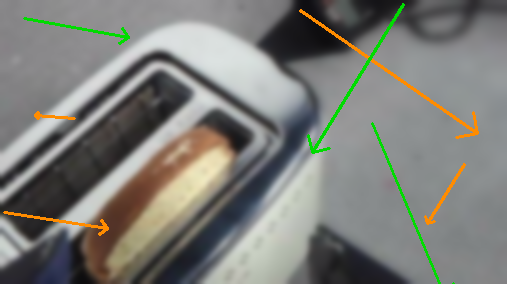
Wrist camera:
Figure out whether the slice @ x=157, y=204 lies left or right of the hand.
left
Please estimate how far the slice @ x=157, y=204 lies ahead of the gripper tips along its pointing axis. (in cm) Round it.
18
